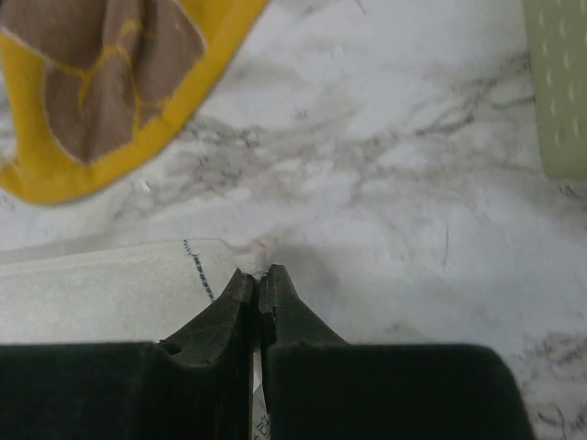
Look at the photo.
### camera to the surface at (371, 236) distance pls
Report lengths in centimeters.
20.5 cm.

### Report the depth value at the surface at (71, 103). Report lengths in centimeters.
21.6 cm.

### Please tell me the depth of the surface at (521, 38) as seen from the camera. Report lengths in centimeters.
21.1 cm.

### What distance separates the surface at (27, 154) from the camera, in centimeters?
20.4 cm.

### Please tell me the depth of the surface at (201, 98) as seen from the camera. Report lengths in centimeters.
22.3 cm.

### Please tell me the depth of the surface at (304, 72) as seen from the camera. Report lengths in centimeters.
22.1 cm.

